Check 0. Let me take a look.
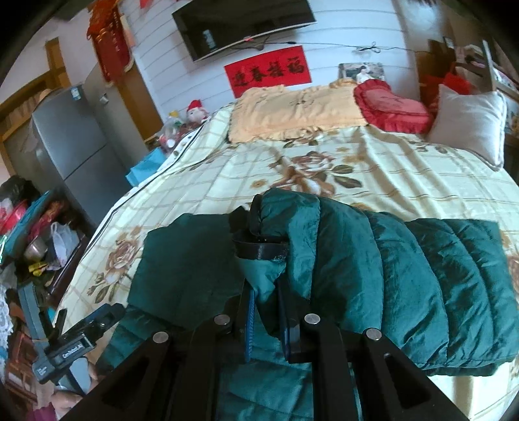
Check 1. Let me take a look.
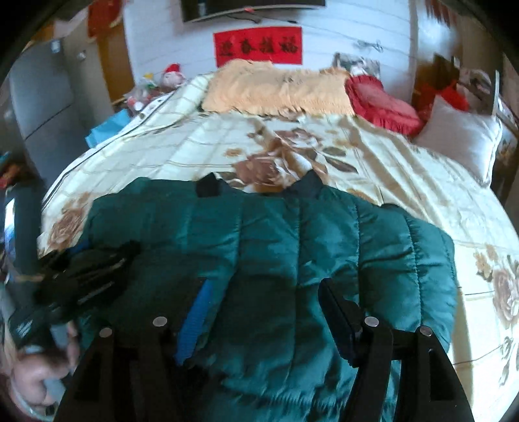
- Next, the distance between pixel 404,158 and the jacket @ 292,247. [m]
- 0.419 meters
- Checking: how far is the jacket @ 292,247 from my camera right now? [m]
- 0.150 meters
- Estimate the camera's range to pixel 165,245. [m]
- 0.159 meters
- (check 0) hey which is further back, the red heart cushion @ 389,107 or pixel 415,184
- the red heart cushion @ 389,107
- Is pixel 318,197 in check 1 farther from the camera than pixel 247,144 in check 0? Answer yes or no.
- no
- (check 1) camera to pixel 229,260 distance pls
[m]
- 0.148 meters
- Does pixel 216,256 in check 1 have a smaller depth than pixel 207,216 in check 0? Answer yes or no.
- yes
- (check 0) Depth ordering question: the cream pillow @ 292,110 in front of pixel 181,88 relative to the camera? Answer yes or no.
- yes
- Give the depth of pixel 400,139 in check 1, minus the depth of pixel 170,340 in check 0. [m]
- 0.351 meters
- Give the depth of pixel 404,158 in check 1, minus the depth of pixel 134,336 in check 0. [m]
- 0.128 meters
